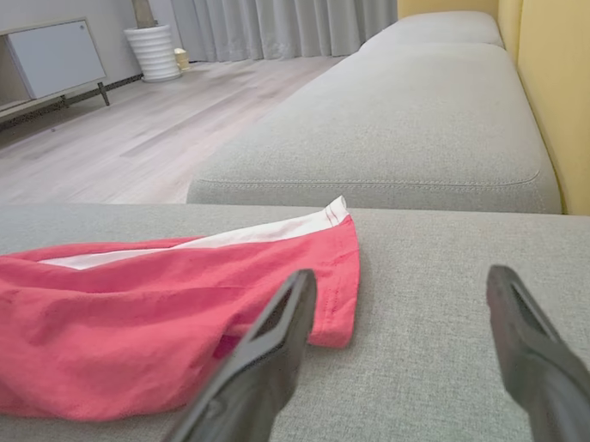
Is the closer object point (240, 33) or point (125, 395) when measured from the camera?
point (125, 395)

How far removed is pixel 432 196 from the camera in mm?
539

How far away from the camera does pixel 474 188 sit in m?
0.522

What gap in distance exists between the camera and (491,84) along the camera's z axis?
84.1 centimetres

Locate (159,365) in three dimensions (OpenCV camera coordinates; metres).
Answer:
(-0.067, 0.074, 0.230)

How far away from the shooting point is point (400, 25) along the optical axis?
208.5 cm

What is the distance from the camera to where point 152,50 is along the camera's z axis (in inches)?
136.36

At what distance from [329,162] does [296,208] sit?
6.96 inches

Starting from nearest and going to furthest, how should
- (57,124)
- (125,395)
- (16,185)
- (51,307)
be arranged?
(125,395) < (51,307) < (16,185) < (57,124)

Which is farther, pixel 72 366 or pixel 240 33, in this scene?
pixel 240 33

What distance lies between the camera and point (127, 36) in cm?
345.4

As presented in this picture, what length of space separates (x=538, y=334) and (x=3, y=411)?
0.932ft

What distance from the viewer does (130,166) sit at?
186.7cm

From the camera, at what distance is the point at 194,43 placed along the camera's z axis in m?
4.197

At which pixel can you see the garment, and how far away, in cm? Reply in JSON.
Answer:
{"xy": [104, 333], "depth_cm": 26.5}

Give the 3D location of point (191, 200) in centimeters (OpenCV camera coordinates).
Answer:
(-15.1, -3.0, 69.7)

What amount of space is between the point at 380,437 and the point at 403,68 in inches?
38.02

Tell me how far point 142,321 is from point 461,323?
19.1 centimetres
